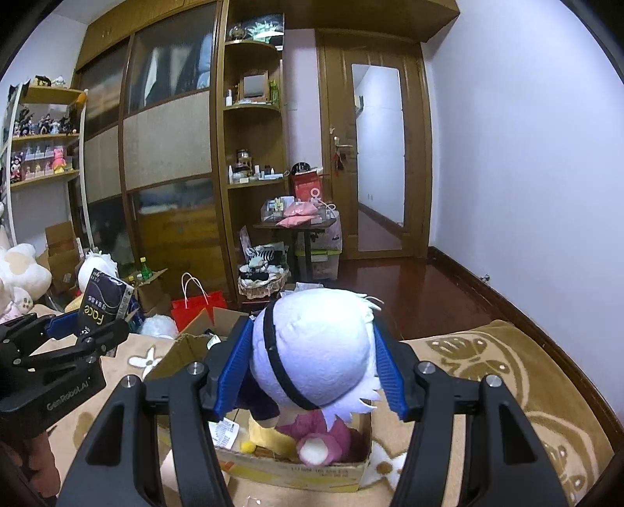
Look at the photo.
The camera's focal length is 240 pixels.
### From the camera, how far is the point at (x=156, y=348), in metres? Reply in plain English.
The range from the camera to the point at (x=156, y=348) is 0.398 m.

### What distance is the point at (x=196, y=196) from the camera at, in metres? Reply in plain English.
In camera coordinates, the point at (x=196, y=196) has a depth of 1.276 m.

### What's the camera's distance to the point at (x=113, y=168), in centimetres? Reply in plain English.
Seen from the camera, the point at (x=113, y=168) lies at a depth of 107.9 cm.

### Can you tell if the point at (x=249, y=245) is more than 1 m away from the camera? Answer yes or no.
yes

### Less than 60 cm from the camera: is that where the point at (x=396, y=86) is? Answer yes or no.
no

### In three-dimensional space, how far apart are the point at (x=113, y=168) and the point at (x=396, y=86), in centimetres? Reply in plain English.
The point at (x=113, y=168) and the point at (x=396, y=86) are 218.1 cm apart.

